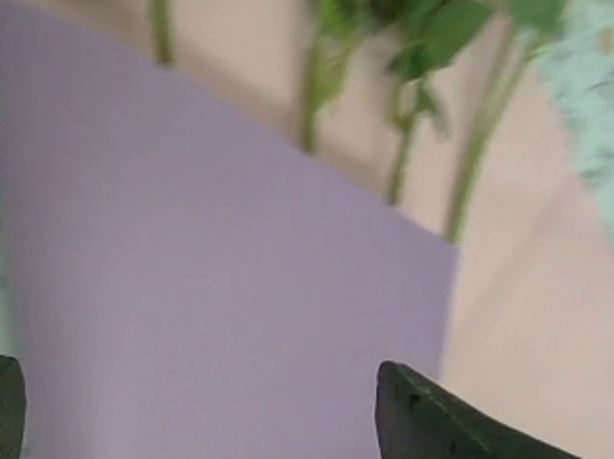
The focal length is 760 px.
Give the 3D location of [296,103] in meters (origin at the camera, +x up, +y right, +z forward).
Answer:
(0.057, -0.006, 0.349)

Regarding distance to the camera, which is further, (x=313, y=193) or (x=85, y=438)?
(x=313, y=193)

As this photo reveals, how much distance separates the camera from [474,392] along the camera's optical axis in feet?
1.40

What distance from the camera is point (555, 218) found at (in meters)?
0.49

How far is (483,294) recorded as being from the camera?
1.434 ft

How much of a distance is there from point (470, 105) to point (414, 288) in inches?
4.41

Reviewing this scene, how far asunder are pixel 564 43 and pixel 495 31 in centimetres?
7.8

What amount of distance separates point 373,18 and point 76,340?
0.21m

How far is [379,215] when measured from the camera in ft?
1.26

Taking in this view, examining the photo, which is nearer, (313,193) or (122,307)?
(122,307)

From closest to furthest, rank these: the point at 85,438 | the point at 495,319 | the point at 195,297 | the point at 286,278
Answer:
the point at 85,438 < the point at 195,297 < the point at 286,278 < the point at 495,319

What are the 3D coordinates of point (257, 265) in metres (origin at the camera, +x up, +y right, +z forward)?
(-0.016, -0.022, 0.328)

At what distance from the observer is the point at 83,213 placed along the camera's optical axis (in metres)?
0.27

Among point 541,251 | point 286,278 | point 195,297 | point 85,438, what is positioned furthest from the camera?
point 541,251

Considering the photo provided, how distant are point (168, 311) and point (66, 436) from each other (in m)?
0.06

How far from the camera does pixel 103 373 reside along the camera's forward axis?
0.899 feet

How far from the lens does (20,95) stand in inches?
10.21

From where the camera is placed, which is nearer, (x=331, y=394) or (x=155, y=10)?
(x=155, y=10)

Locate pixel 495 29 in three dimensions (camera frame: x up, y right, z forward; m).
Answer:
(0.113, 0.105, 0.458)

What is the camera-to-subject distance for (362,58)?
381mm

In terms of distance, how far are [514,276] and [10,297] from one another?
30.3cm

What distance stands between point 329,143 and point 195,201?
3.27 inches

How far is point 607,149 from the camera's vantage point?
54.1 centimetres
